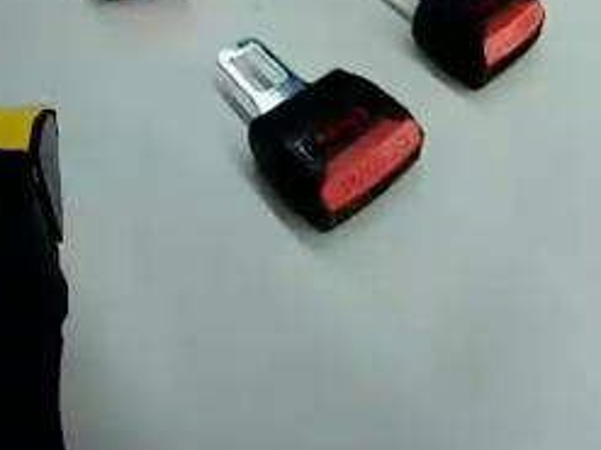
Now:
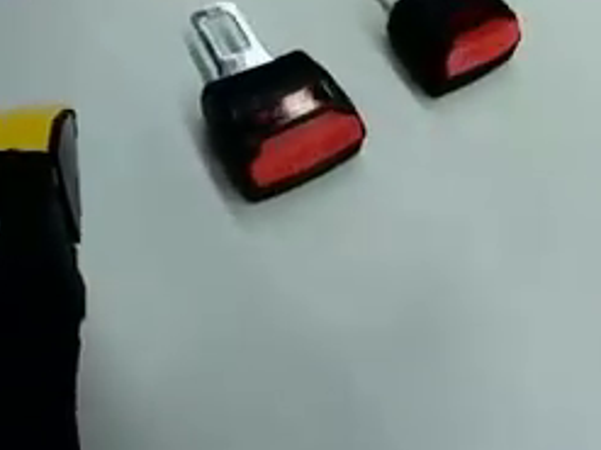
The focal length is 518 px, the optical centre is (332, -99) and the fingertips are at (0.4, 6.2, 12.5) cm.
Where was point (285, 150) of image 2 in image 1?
[351, 169]
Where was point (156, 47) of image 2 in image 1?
[187, 95]
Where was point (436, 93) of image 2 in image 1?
[477, 85]
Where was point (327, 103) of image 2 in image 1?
[382, 113]
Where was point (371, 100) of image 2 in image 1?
[417, 104]
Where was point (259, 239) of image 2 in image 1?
[336, 264]
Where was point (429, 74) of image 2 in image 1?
[466, 68]
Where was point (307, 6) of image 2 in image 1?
[326, 27]
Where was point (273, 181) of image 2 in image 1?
[345, 203]
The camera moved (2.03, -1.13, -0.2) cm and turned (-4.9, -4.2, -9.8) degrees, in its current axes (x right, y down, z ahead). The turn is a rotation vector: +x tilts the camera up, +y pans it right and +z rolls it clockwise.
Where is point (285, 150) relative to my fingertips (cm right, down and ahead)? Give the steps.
Match in image 1: (351, 169)
Lens distortion: large, but it has little effect on this depth
With the camera's turn undone = (351, 169) rotated by (4.9, 4.2, 9.8) degrees = (347, 118)
Shift in x = 347 - 285 = 62 px
Pixels from centre = 347 - 332 = 15 px
Depth = (focal length · move right - pixels from centre · move ahead) / shift = (518 · 2.03 - 15 · (-0.2)) / 62 = (1051.54 - (-3)) / 62 = 1054.54 / 62 = 17.0 cm
Right of the camera ≈ -1.7 cm
Down from the camera ≈ 9.0 cm
Offset = (right, down, depth) - fingertips = (-1.7, 9.0, 17.0) - (0.4, 6.2, 12.5) = (-2.1, 2.8, 4.5) cm
Between the fingers? no
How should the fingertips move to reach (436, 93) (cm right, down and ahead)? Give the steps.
Match in image 1: (477, 85)
Lens distortion: large, but it has little effect on this depth
With the camera's turn undone = (477, 85) rotated by (4.9, 4.2, 9.8) degrees = (484, 65)
Shift in x = 484 - 436 = 48 px
Pixels from centre = 484 - 332 = 152 px
Depth = (focal length · move right - pixels from centre · move ahead) / shift = (518 · 2.03 - 152 · (-0.2)) / 48 = (1051.54 - (-30.4)) / 48 = 1081.94 / 48 = 22.5 cm
Right of the camera ≈ 4.8 cm
Down from the camera ≈ 8.9 cm
Offset = (right, down, depth) - fingertips = (4.8, 8.9, 22.5) - (0.4, 6.2, 12.5) = (4.4, 2.7, 10.0) cm
Between the fingers? no
